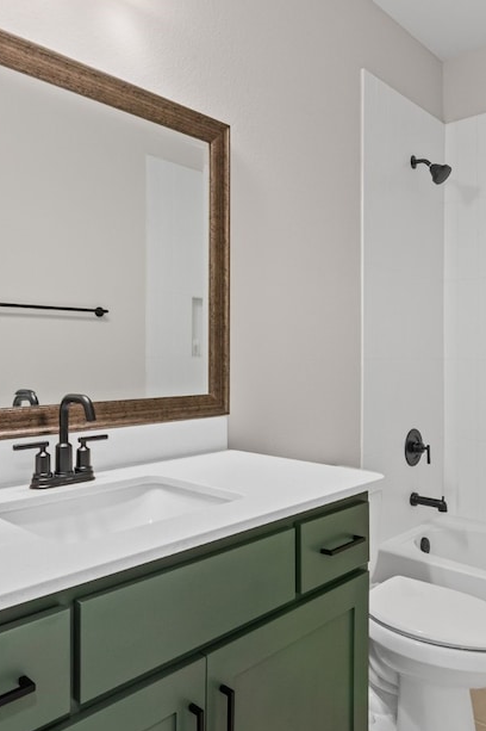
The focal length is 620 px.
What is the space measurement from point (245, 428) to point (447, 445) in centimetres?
149

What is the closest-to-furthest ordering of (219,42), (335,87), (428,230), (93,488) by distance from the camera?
1. (93,488)
2. (219,42)
3. (335,87)
4. (428,230)

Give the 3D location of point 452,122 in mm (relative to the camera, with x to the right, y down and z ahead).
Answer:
(996, -1161, 2962)

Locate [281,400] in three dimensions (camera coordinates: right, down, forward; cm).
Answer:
(12, 11, 202)

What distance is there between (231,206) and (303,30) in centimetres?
76

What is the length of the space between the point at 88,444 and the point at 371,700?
134cm

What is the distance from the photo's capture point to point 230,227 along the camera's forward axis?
1.80 m

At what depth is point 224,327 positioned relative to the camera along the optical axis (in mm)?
1787

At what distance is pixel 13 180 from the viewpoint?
4.33 ft

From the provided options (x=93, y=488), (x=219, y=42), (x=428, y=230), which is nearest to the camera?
(x=93, y=488)

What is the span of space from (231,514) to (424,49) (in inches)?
101

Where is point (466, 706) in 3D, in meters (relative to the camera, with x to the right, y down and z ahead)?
(0.65, 1.00, 1.88)

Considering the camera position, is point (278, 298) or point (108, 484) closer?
point (108, 484)

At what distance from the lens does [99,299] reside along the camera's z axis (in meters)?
1.49

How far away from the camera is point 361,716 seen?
143 cm

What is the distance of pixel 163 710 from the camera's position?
3.16 ft

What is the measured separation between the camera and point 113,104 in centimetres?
149

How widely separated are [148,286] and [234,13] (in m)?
0.89

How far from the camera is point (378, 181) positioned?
247cm

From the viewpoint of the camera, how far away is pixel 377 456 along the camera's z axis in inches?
97.1

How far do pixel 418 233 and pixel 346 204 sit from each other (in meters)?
0.61

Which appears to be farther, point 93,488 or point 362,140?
point 362,140

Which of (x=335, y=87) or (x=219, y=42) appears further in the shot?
(x=335, y=87)
